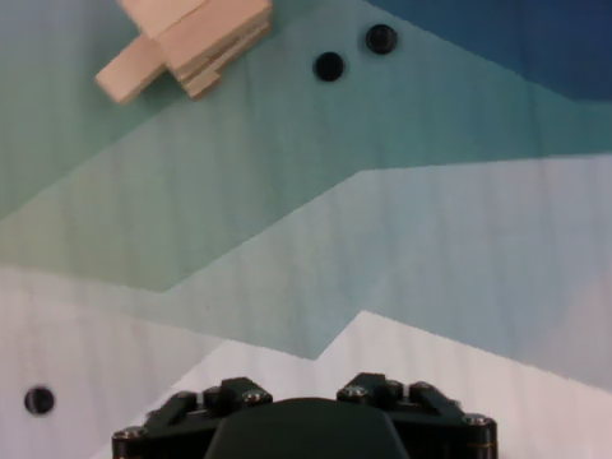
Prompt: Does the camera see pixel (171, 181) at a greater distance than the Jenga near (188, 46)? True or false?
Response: true

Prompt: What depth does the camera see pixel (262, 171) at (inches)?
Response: The depth is 18 in.

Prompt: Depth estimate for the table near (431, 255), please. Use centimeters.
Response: Maybe 45 cm.

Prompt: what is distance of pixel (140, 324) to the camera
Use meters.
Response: About 0.44 m from the camera.

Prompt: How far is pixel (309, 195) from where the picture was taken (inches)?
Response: I'd say 18 in.

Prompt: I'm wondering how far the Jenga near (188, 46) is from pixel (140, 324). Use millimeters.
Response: I get 209 mm.

